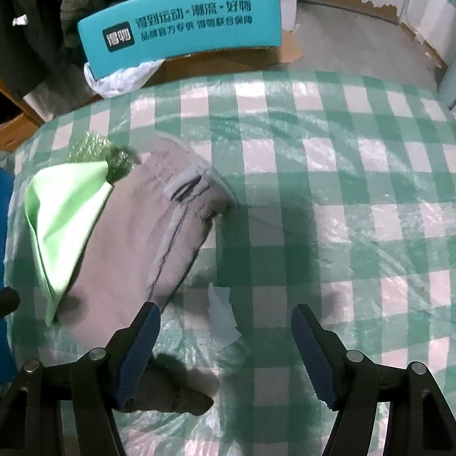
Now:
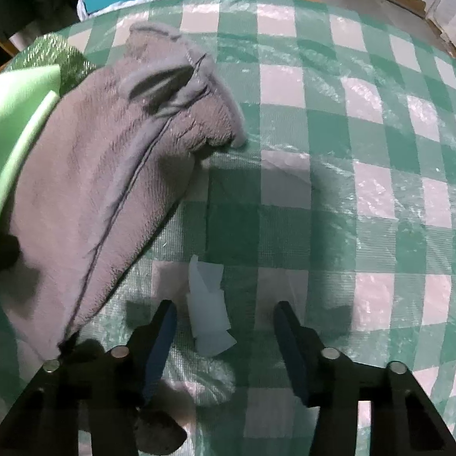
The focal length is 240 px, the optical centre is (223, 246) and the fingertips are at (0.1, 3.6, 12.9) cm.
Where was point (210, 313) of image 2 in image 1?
[223, 319]
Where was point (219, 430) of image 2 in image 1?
[235, 402]
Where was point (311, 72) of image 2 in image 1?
[279, 140]
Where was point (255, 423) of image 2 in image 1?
[261, 396]
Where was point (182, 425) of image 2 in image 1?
[211, 398]
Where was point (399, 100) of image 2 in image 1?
[351, 145]
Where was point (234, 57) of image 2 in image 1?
[223, 137]
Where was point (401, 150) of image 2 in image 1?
[352, 188]
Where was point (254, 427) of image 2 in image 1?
[261, 399]
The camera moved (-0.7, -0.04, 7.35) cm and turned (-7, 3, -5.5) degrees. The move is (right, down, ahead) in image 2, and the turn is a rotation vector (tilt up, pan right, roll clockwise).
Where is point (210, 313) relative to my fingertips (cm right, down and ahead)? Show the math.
Match in image 1: (223, 319)
Lens distortion: too large to triangulate
Estimated depth ≈ 12.5 cm
Right of the camera = (x - centre x) · depth / focal length = (210 - 223) · 12.5 / 240 = -0.7 cm
Down from the camera = (y - centre y) · depth / focal length = (313 - 246) · 12.5 / 240 = 3.5 cm
Offset = (right, down, depth) - fingertips = (-0.7, 3.5, 12.5) - (0.1, 3.6, 12.9) = (-0.8, -0.1, -0.4) cm
Between the fingers? yes
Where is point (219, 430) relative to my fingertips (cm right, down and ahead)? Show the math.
Match in image 1: (235, 402)
Lens distortion: too large to triangulate
Estimated depth ≈ 11.1 cm
Right of the camera ≈ -0.3 cm
Down from the camera ≈ 10.9 cm
Offset = (right, down, depth) - fingertips = (-0.3, 10.9, 11.1) - (0.1, 3.6, 12.9) = (-0.4, 7.3, -1.8) cm
Between the fingers? no
